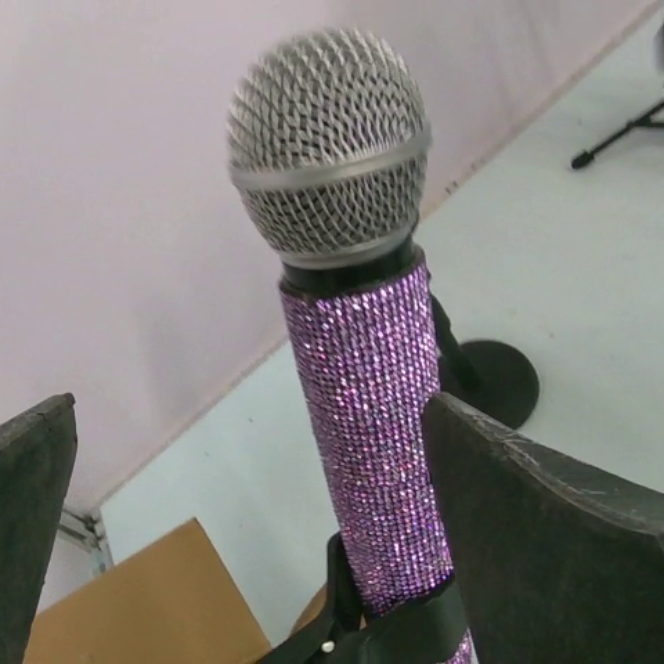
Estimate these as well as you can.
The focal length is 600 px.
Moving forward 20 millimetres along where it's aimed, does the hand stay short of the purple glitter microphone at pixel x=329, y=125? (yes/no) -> yes
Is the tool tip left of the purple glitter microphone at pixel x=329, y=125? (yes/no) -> yes
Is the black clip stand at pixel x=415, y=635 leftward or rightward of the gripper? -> right
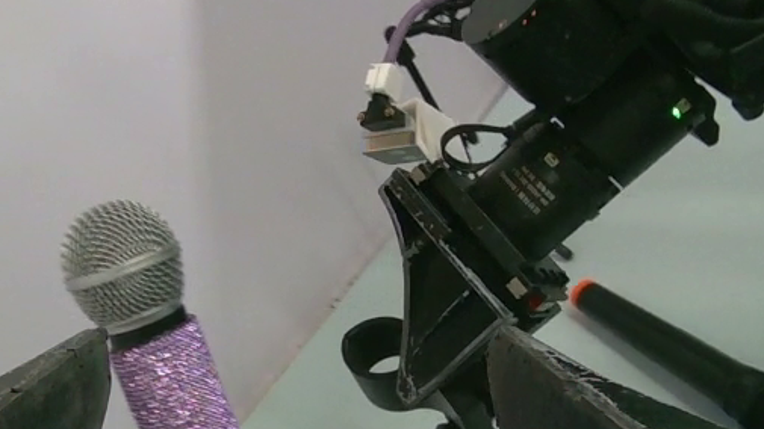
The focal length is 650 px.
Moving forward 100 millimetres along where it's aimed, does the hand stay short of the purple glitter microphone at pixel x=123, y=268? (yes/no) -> no
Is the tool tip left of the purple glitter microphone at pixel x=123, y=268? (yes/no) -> no
